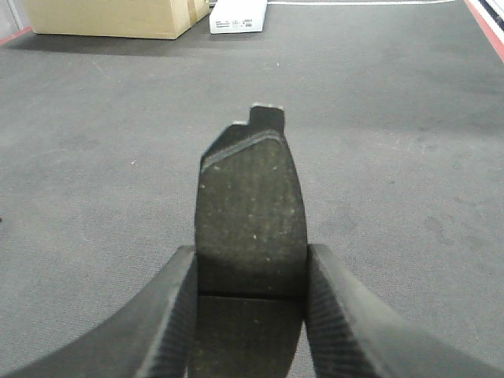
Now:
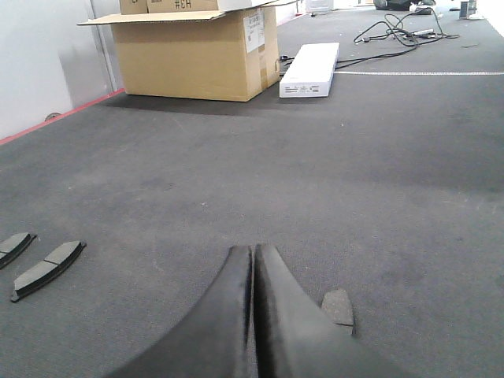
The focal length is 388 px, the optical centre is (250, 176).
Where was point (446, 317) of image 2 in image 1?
[379, 264]
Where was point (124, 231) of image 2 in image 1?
[44, 201]
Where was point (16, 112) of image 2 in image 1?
out of view
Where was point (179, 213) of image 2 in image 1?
[106, 175]
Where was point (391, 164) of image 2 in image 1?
[327, 106]
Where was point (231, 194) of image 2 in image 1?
[162, 149]
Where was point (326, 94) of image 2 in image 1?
[260, 28]
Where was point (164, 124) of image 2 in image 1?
[82, 69]
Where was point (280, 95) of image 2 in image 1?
[211, 31]
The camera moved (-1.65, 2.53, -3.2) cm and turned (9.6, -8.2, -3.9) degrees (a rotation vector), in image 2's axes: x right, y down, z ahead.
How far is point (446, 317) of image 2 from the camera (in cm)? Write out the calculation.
Match in image 1: (379, 264)
Lens distortion: small
With the camera's turn undone = (379, 264) rotated by (-9.6, 8.2, 3.9) degrees = (445, 356)
Disparity in y = 356 - 317 = 39 px
Pixels from centre = 356 - 176 = 180 px
Depth = (focal length · move down - pixels from centre · move ahead) / disparity = (388 · 2.53 - 180 · (-3.2)) / 39 = (981.64 - (-576)) / 39 = 1557.64 / 39 = 39.9 cm
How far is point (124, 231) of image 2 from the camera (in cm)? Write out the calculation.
Match in image 1: (44, 201)
Lens distortion: small
With the camera's turn undone = (44, 201) rotated by (-9.6, 8.2, 3.9) degrees = (104, 252)
Disparity in y = 252 - 231 = 21 px
Pixels from centre = 252 - 176 = 76 px
Depth = (focal length · move down - pixels from centre · move ahead) / disparity = (388 · 2.53 - 76 · (-3.2)) / 21 = (981.64 - (-243.2)) / 21 = 1224.84 / 21 = 58.3 cm
